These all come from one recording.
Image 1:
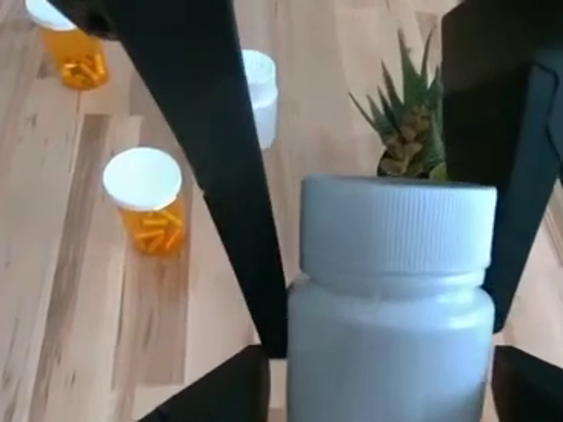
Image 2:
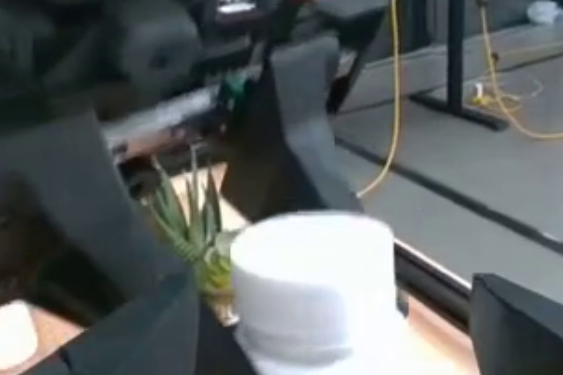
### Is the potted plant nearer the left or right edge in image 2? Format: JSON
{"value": "left"}

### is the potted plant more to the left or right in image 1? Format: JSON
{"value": "right"}

